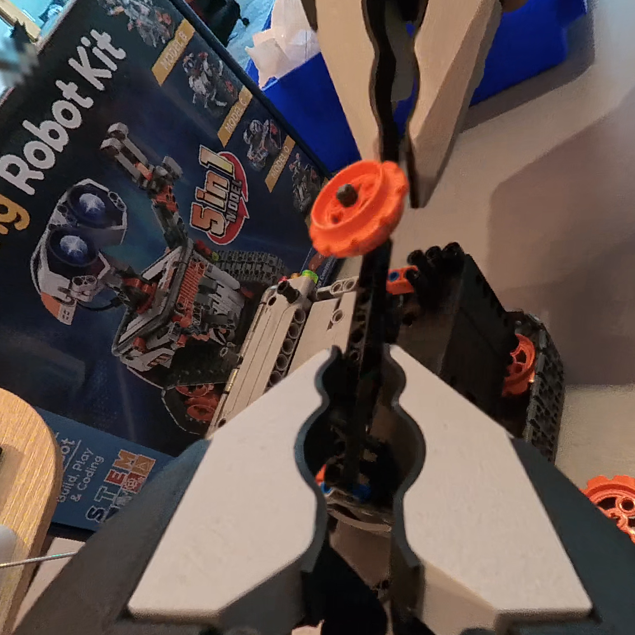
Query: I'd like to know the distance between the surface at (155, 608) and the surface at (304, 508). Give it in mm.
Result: 26 millimetres
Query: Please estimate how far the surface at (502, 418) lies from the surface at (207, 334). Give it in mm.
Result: 206 millimetres
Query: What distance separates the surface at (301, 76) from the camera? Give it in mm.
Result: 420 millimetres
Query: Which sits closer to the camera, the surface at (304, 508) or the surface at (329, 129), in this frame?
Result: The surface at (304, 508)
